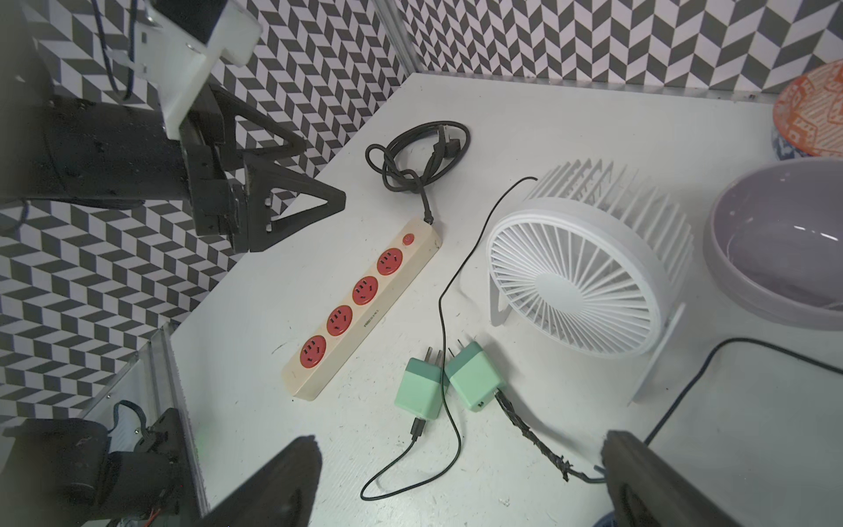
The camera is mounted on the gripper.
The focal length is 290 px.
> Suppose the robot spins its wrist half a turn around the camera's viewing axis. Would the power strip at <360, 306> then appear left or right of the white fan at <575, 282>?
right
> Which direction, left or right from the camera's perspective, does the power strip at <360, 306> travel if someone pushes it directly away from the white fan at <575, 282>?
left
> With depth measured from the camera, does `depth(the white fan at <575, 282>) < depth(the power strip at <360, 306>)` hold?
yes
